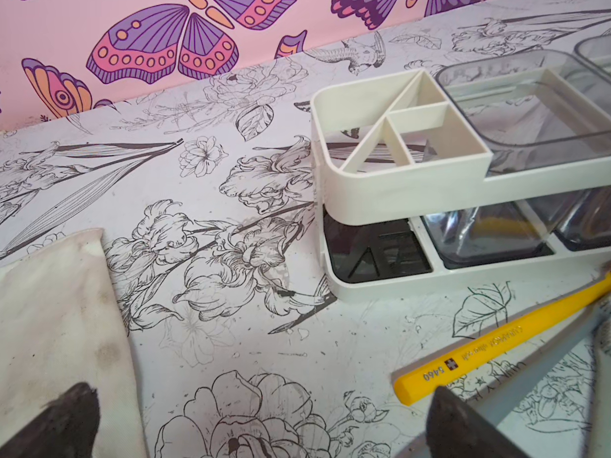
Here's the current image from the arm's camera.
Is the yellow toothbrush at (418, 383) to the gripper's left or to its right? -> Right.
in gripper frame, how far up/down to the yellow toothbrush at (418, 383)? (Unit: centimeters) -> 7.8 cm down.
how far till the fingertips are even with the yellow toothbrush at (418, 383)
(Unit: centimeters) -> Approx. 6.6 cm.
